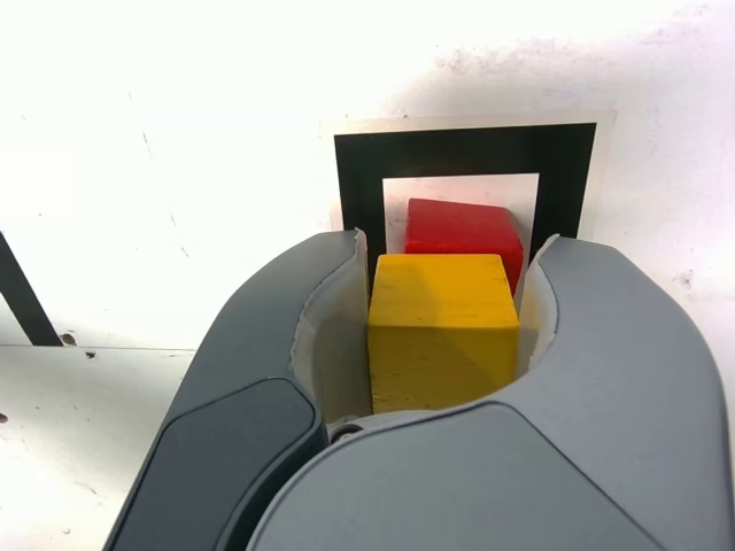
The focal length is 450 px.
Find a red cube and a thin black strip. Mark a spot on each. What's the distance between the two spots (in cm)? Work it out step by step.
Red cube: at (459, 227), depth: about 16.4 cm
Thin black strip: at (23, 293), depth: about 23.6 cm
Offset across the image: about 21.8 cm
Depth offset = 23.6 - 16.4 = 7.2 cm
Straight-line distance = sqrt(offset across the image^2 + depth offset^2) = sqrt(21.8^2 + 7.2^2) = 23.0 cm
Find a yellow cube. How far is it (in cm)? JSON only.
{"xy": [442, 327], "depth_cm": 11.6}
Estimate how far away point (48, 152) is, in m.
0.193
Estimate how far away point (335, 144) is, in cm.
17.7
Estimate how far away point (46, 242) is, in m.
0.218
